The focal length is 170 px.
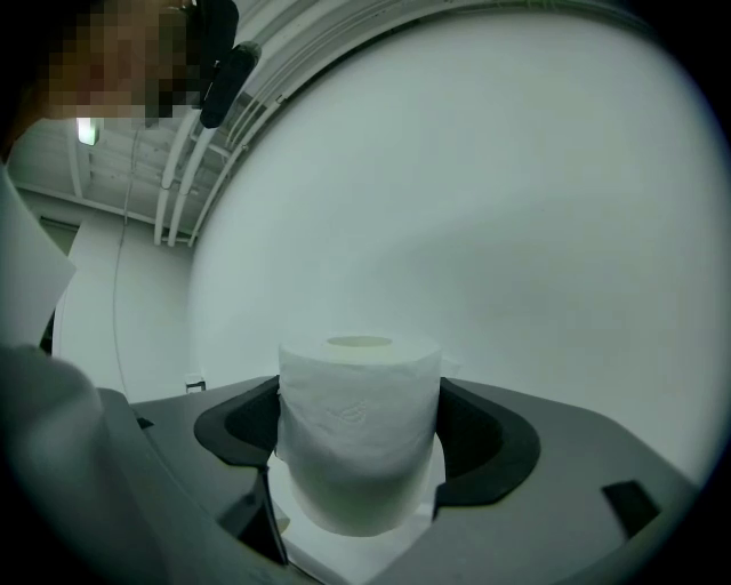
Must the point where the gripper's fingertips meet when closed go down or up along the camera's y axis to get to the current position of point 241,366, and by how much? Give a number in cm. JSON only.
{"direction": "down", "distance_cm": 14.7}

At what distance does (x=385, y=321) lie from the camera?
0.200 meters

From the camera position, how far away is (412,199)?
20.3 centimetres

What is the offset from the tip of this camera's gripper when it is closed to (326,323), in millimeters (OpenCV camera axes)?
(-50, -7, 139)

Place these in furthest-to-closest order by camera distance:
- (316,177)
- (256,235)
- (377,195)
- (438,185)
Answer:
(256,235) > (316,177) > (377,195) > (438,185)

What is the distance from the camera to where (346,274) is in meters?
0.239

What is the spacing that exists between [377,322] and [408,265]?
0.077 meters

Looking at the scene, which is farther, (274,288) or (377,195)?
(274,288)

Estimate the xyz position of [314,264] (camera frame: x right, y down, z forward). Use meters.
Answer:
(-0.084, -0.046, 0.277)

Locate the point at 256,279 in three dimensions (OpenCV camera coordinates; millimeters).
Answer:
(-271, -32, 388)

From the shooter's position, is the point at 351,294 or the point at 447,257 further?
the point at 351,294

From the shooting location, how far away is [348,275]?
0.237m

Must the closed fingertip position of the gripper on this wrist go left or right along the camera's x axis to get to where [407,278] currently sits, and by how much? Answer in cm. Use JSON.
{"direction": "right", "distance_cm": 5.5}

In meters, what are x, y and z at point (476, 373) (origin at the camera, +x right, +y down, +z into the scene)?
(0.109, 0.079, 0.143)

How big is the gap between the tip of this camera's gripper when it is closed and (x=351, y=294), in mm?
134

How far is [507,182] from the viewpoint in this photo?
143mm

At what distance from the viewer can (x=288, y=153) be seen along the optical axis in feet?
1.474

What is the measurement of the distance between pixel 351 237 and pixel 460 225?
0.482 ft

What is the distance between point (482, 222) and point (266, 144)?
1066mm

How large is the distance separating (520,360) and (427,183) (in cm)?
22.6

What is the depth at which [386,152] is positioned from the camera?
0.776 ft

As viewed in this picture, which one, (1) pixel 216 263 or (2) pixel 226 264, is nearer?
(2) pixel 226 264

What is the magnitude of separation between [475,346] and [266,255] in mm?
436

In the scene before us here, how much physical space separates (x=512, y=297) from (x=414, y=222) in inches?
5.37

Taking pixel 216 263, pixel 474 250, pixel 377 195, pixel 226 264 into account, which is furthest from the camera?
pixel 216 263

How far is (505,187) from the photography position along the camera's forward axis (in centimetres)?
14.4

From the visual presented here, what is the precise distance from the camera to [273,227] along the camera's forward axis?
0.382 metres
